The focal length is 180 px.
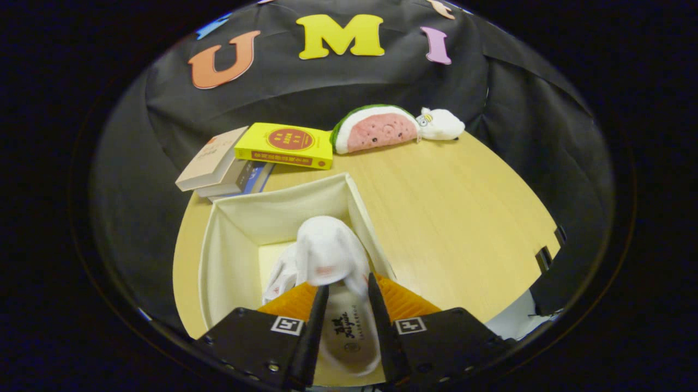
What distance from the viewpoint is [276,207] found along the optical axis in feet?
0.72

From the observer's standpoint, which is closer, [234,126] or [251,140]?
[251,140]

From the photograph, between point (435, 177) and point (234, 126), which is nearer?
point (435, 177)

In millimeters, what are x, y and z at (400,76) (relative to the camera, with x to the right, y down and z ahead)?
(207, -628, 568)

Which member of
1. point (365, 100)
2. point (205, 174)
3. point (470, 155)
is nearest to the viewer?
point (205, 174)

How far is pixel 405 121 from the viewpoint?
1.562ft

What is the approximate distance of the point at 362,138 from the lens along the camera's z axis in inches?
18.18

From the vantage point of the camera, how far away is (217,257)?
6.49 inches

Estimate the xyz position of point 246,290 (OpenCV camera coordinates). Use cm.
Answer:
(-16.4, 16.0, 19.4)

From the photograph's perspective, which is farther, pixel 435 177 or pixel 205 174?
pixel 435 177

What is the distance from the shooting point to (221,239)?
0.612 feet

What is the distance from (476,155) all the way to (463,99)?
0.54m

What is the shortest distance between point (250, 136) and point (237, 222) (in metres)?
0.32

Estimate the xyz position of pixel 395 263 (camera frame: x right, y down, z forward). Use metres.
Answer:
(0.070, 0.126, 0.275)

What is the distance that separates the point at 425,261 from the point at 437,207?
14.8 cm

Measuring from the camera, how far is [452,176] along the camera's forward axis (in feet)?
1.44

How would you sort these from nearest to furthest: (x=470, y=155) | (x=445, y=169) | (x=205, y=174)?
(x=205, y=174), (x=445, y=169), (x=470, y=155)

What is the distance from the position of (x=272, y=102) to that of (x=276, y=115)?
0.07 metres

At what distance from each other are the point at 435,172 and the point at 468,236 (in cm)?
23.4

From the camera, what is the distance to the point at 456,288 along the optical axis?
0.23 meters

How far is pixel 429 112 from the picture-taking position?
535 mm

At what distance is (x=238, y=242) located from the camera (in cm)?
22.6

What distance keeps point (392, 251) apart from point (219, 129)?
0.82 meters
